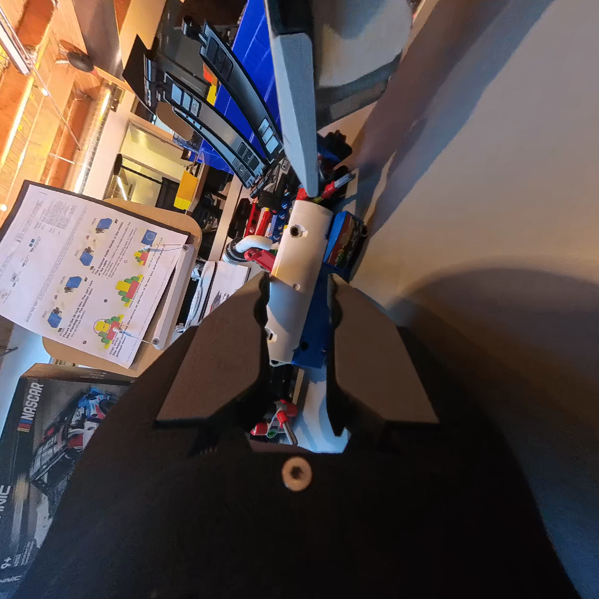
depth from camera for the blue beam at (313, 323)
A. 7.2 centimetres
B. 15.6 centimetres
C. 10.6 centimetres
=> B
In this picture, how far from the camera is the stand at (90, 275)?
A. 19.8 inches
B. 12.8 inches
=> A
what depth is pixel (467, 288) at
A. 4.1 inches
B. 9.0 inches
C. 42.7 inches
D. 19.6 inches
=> A
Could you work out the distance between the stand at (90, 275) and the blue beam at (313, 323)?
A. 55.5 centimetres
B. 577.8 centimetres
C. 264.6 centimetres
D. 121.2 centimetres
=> A
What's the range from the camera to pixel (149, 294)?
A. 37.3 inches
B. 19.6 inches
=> B
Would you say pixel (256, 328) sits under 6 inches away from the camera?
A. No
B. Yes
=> B
